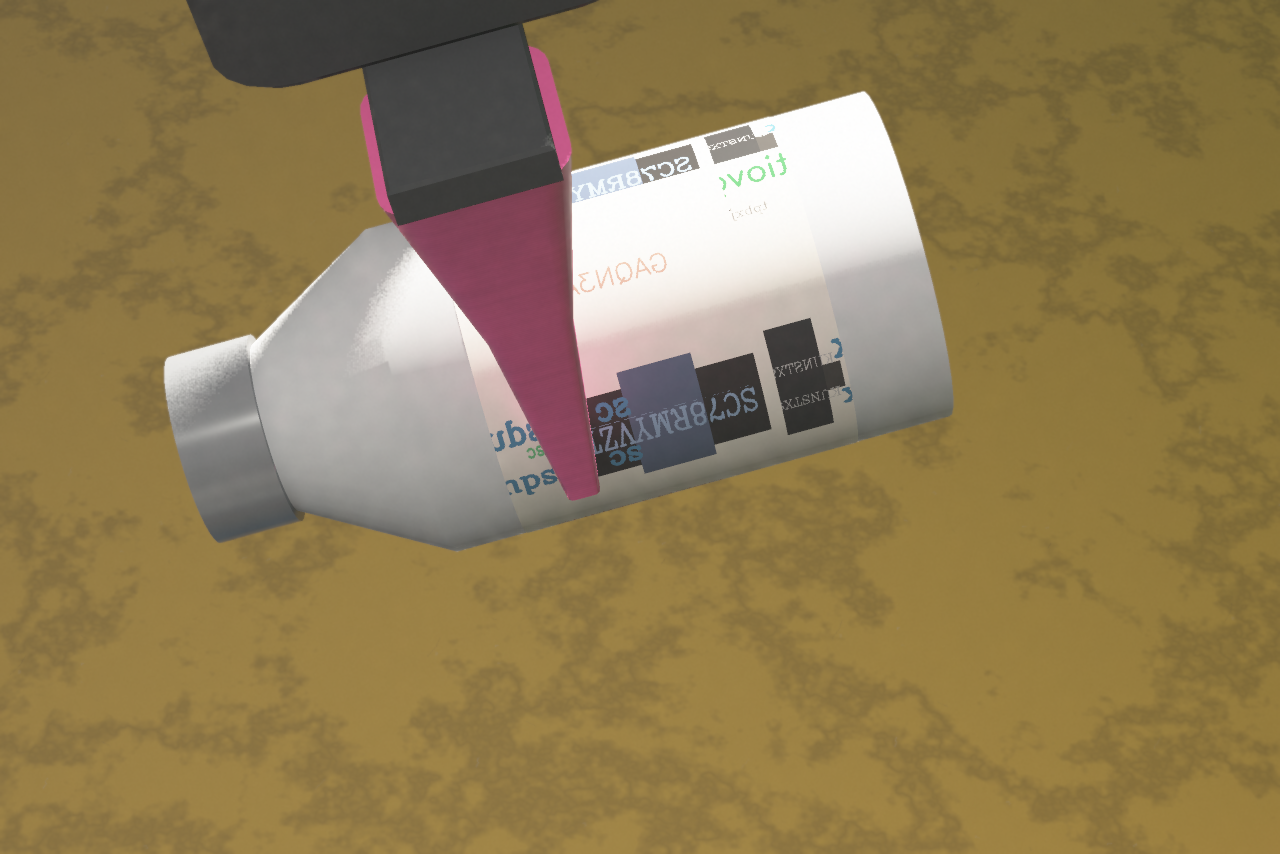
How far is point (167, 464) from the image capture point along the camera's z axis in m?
1.985

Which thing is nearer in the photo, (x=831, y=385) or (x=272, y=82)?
(x=272, y=82)

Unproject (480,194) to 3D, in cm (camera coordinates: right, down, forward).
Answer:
(-1.9, -2.7, 30.6)

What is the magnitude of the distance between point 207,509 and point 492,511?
0.142ft

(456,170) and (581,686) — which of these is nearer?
(456,170)

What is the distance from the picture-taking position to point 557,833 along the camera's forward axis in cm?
176.1

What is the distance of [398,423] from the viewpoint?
0.380 meters

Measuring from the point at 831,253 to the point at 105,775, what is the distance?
1.476m

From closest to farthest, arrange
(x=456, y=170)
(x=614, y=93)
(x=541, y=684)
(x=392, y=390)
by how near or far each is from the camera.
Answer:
(x=456, y=170), (x=392, y=390), (x=541, y=684), (x=614, y=93)

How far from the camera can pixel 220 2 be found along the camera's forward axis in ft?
1.004

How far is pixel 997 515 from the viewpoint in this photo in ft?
6.518

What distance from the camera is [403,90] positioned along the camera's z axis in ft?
1.032

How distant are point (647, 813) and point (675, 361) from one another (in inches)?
56.01

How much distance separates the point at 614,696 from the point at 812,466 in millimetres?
277

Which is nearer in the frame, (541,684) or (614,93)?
(541,684)

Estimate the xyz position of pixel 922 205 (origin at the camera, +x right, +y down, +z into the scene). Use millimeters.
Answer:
(242, -190, 2240)

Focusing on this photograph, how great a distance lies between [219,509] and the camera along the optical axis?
39.4 cm

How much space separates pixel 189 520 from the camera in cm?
194.6

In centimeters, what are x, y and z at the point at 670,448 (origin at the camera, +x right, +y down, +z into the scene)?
(0.5, 0.3, 38.7)

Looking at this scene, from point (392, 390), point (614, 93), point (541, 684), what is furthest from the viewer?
point (614, 93)

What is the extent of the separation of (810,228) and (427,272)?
5.7cm

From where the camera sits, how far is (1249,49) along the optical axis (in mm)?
2419

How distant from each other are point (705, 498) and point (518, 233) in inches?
65.70
